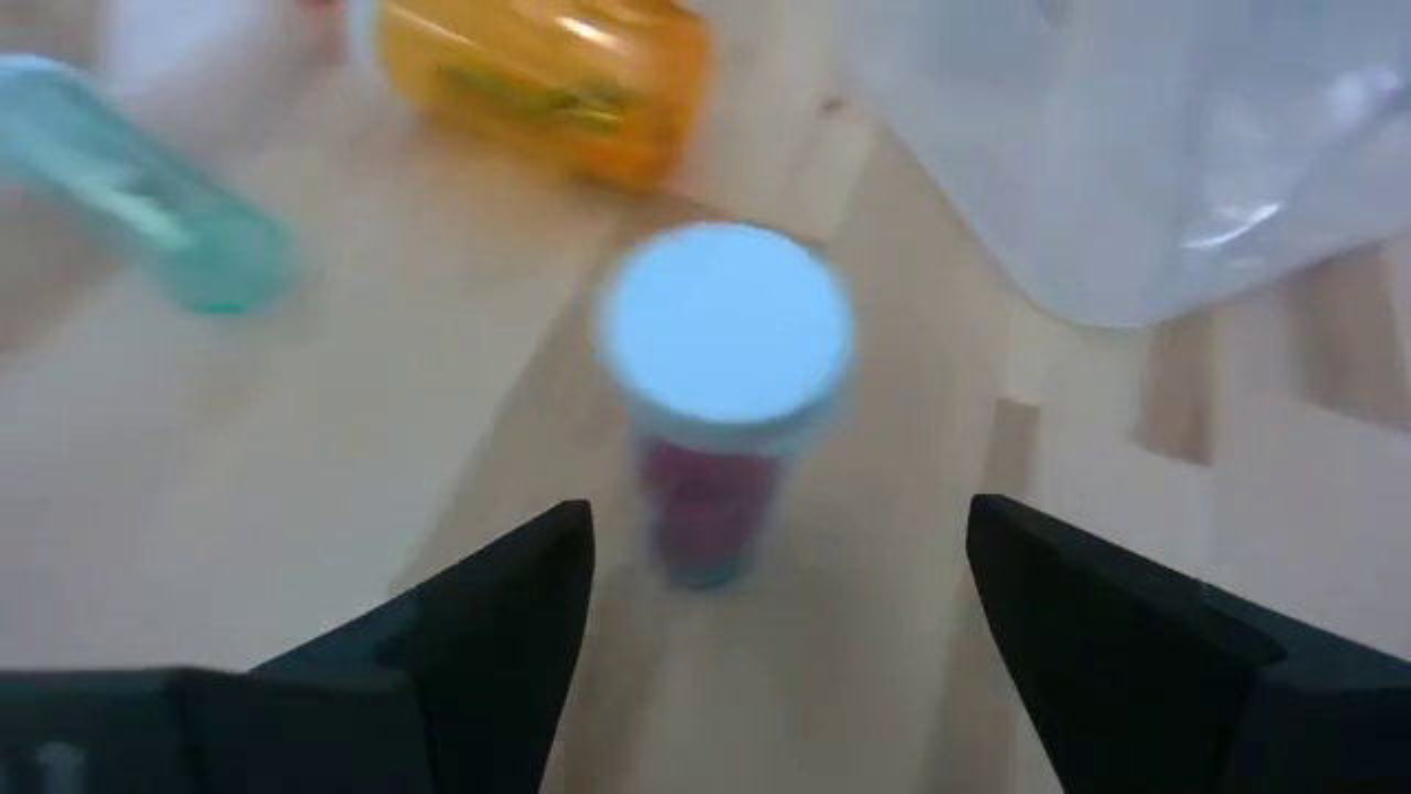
What's the camera depth reading for the small bottle at pixel (569, 76)? Report lengths in meters. Answer in JSON. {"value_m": 0.143}
How wide does the hand have to open to take the white cap at pixel (722, 309)? Report lengths in meters. Answer in JSON. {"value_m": 0.026}
What is the true 3D distance from the small bottle at pixel (569, 76) to the white cap at pixel (722, 309)? Report lengths in meters. Answer in JSON. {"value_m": 0.093}
